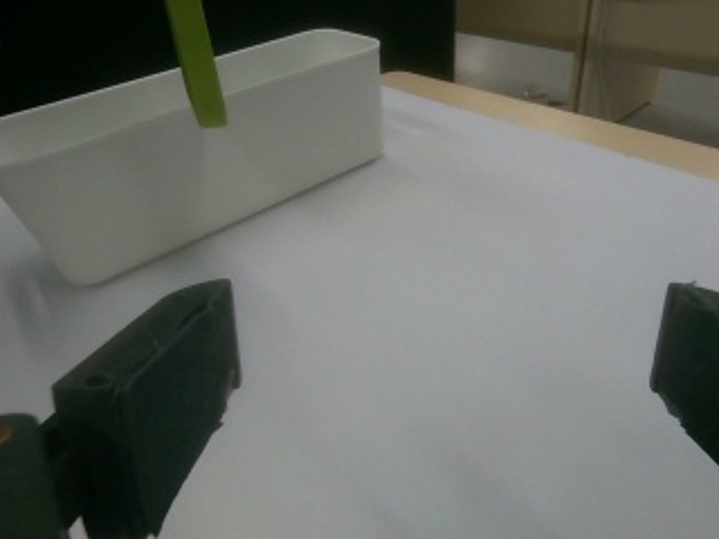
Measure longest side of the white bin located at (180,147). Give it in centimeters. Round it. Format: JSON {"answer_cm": 26}
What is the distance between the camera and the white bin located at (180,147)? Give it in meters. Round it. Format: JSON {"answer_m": 0.31}
